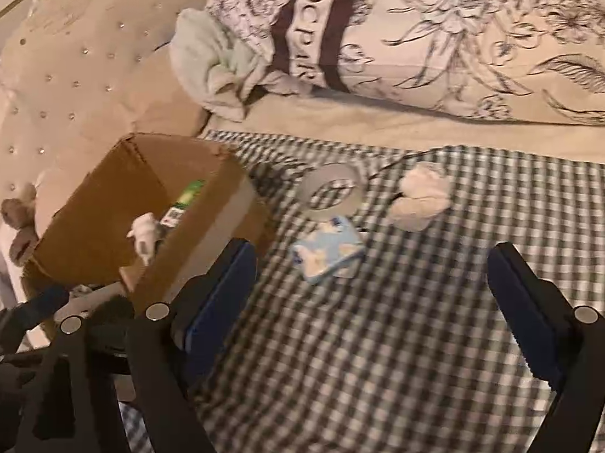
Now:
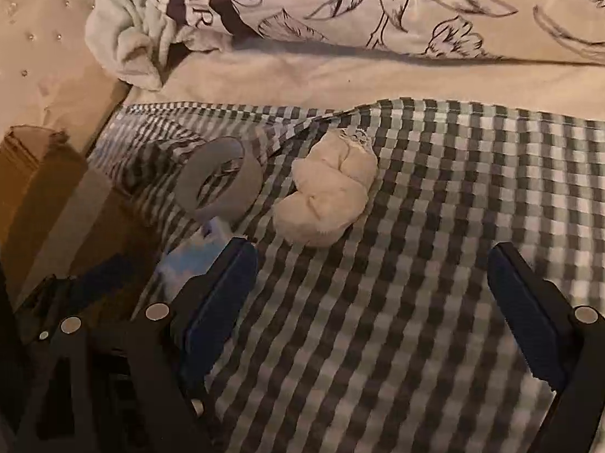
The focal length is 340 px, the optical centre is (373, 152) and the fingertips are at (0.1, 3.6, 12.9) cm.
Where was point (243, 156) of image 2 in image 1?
[356, 176]
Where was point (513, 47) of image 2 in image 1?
[529, 114]
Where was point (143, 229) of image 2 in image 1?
[264, 226]
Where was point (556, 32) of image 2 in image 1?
[556, 105]
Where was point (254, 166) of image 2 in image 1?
[359, 184]
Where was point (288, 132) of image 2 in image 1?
[382, 163]
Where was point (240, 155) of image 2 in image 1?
[345, 177]
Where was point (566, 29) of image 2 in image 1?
[563, 103]
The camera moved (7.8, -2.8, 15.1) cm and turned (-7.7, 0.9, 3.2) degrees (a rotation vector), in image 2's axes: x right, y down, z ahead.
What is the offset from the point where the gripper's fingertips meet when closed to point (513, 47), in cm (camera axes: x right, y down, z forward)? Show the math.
In image 1: (529, 114)
Lens distortion: too large to triangulate
Estimated depth ≈ 26.5 cm
Right of the camera ≈ 12.1 cm
Down from the camera ≈ -9.0 cm
Offset = (right, down, depth) − fingertips = (12.1, -9.0, 26.5) − (0.1, 3.6, 12.9) = (12.0, -12.6, 13.6) cm
If I closed now, would that point be between the fingertips? no
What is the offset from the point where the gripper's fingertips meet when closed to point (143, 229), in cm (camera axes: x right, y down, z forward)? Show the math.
In image 1: (264, 226)
Lens distortion: too large to triangulate
Estimated depth ≈ 24.9 cm
Right of the camera ≈ -20.7 cm
Down from the camera ≈ 7.0 cm
Offset = (right, down, depth) − fingertips = (-20.7, 7.0, 24.9) − (0.1, 3.6, 12.9) = (-20.8, 3.4, 12.0) cm
If I closed now, would that point be between the fingertips? no
